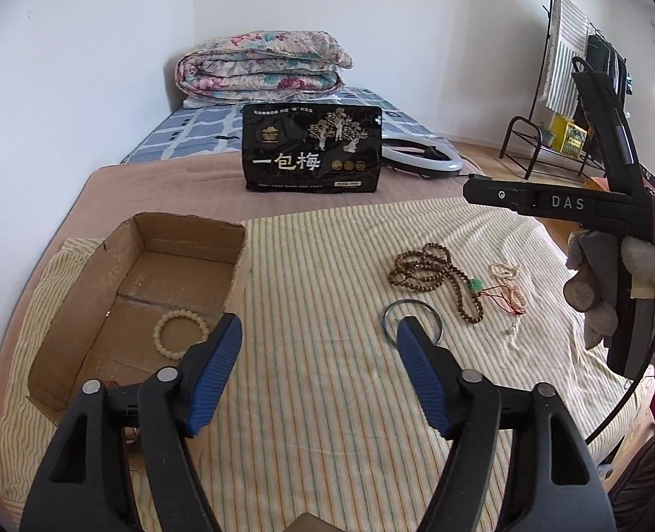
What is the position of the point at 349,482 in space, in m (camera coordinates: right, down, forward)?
(0.020, 0.179, 0.178)

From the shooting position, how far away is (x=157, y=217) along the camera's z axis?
0.954 ft

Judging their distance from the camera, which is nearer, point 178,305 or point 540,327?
point 178,305

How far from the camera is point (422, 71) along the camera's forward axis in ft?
4.67

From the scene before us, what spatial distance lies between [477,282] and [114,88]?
0.94 meters

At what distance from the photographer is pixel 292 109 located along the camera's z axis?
40.3cm

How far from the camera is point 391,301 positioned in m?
0.32

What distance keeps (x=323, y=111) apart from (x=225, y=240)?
0.27m

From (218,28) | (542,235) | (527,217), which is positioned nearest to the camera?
(542,235)

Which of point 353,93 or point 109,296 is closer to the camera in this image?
point 109,296

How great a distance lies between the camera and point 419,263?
355 mm

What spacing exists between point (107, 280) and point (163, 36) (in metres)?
1.09

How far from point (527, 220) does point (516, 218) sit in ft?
0.11

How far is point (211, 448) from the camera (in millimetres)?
186

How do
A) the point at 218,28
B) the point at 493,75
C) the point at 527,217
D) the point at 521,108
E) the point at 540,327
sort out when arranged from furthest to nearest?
the point at 521,108 → the point at 493,75 → the point at 218,28 → the point at 527,217 → the point at 540,327

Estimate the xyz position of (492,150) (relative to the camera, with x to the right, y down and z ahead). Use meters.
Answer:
(1.355, -0.904, 1.833)

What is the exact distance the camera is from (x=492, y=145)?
1.89 metres

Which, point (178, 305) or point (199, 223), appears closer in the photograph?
point (178, 305)

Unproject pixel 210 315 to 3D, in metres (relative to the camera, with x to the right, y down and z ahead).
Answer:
(-0.122, 0.053, 0.273)

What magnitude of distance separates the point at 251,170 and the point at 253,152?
31mm

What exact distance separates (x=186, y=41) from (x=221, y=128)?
834 mm

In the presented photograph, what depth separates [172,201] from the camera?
16.72 inches

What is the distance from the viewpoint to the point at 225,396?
221 millimetres
